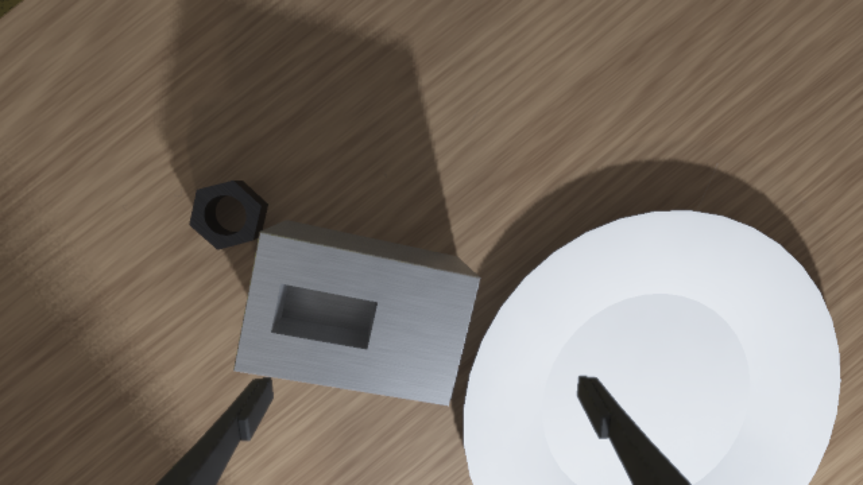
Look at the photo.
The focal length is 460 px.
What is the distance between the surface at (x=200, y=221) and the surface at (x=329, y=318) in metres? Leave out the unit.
0.083
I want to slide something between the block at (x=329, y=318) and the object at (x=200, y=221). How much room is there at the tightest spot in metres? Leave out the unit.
0.011
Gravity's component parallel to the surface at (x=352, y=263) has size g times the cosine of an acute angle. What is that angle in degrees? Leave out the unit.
90
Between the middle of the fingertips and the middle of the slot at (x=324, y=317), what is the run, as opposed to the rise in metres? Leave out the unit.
0.036
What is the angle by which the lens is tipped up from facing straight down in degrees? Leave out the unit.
10
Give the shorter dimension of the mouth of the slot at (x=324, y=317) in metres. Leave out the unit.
0.023
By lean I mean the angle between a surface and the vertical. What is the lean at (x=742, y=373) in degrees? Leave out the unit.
90
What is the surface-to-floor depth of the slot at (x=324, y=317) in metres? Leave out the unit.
0.024
